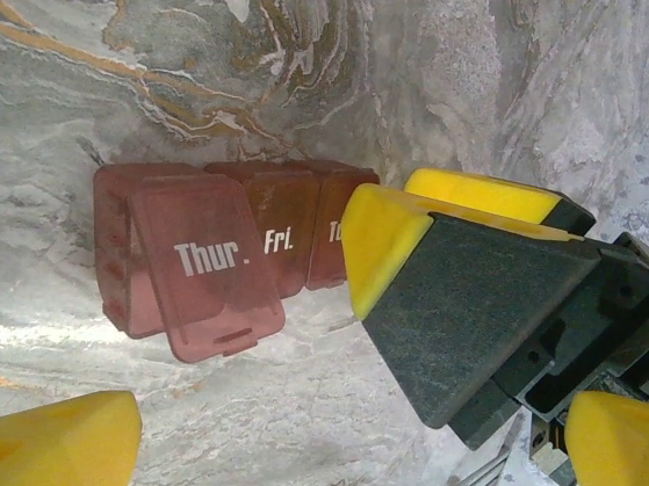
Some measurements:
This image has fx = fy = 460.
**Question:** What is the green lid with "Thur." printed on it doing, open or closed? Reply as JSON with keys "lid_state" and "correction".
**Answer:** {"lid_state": "open", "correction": "The lid marked Thur. is red, not green."}

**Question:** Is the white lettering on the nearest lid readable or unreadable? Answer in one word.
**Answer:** Readable

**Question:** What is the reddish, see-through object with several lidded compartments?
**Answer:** A weekly pill organizer

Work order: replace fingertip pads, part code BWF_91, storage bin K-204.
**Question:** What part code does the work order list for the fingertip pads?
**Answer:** BWF_91

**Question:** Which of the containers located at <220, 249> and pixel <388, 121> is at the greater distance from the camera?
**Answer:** Pixel <388, 121>.

